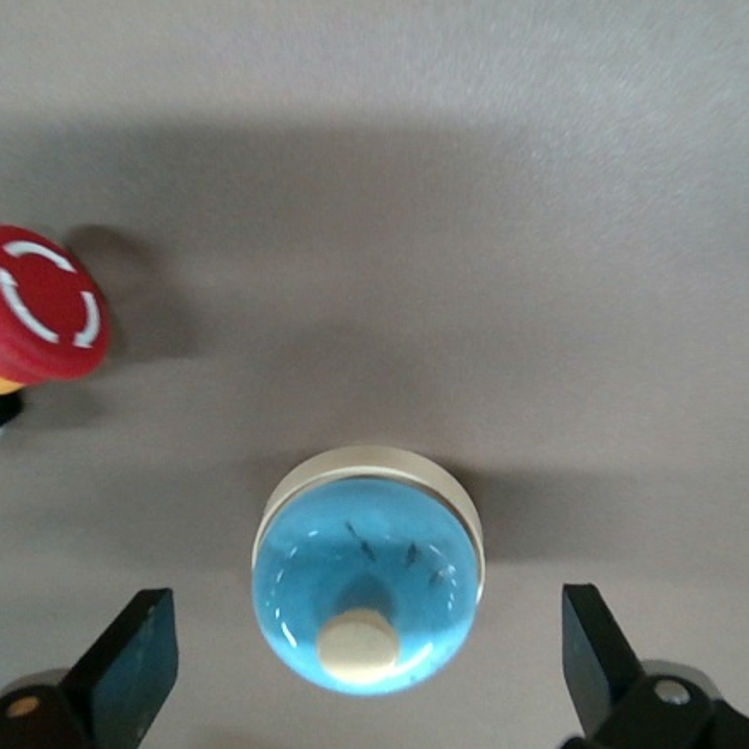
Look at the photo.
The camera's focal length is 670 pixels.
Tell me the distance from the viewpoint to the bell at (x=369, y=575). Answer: 6.1 inches
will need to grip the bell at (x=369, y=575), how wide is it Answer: 2.3 inches
